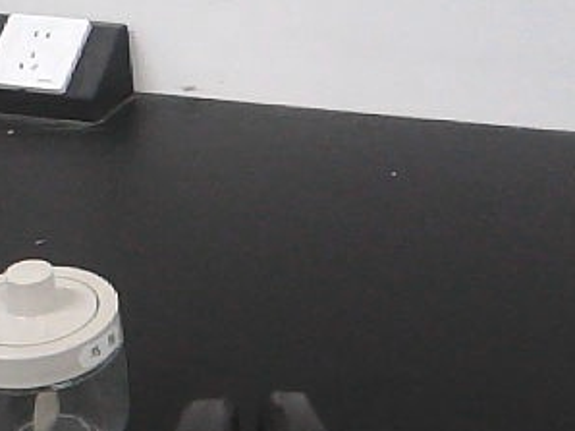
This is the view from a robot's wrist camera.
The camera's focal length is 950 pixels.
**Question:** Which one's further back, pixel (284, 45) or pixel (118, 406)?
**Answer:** Pixel (284, 45) is the farther one.

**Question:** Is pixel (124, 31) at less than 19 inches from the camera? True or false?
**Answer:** false

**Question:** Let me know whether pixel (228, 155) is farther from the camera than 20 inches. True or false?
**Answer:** true

